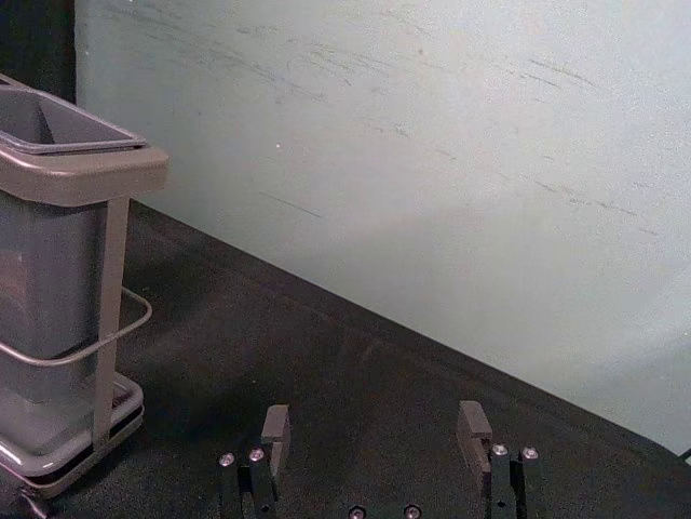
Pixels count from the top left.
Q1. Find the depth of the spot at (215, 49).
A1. Around 70.2 cm

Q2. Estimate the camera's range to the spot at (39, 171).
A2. Around 12.9 cm

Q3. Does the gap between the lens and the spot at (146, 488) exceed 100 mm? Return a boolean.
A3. True

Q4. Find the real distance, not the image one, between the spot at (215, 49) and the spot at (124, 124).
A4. Around 24.7 cm

